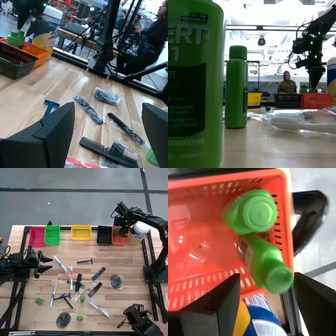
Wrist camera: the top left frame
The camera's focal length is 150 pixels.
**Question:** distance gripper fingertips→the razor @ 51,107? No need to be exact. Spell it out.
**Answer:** Twelve inches

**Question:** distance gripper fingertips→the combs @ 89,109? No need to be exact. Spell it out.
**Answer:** Thirteen inches

